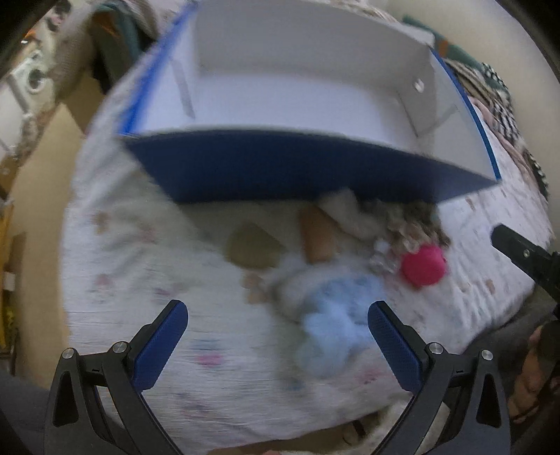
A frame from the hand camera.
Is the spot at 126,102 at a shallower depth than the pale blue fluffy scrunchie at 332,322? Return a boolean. False
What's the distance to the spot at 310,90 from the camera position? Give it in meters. 0.229 meters.
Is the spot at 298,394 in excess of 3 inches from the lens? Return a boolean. True
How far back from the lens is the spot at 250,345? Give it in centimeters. 14.8 centimeters.
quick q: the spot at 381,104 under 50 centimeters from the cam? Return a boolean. True
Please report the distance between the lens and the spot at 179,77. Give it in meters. 0.154 meters.
